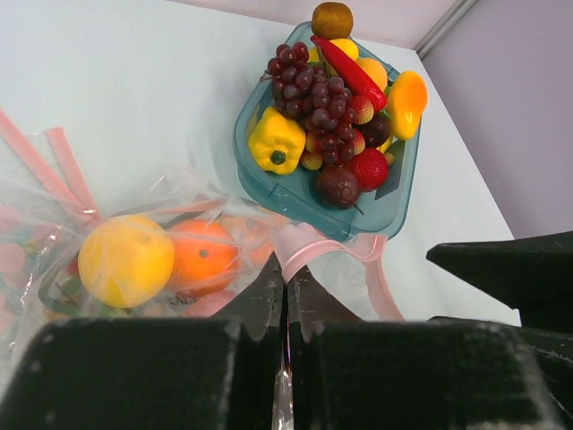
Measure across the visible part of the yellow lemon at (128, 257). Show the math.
Physical span: about 7.1 cm
Endpoints: (93, 294), (160, 226)
Apparent span = sqrt((160 - 93)^2 + (294 - 226)^2) = 95 px
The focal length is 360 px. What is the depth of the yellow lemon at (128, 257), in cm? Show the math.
Depth = focal length * physical span / apparent span = 360 * 7.1 / 95 = 26.9 cm
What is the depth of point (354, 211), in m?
0.520
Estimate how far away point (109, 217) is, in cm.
36.7
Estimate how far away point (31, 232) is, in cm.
31.9
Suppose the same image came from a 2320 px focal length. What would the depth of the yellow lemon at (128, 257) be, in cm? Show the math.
Depth = focal length * physical span / apparent span = 2320 * 7.1 / 95 = 173.4 cm
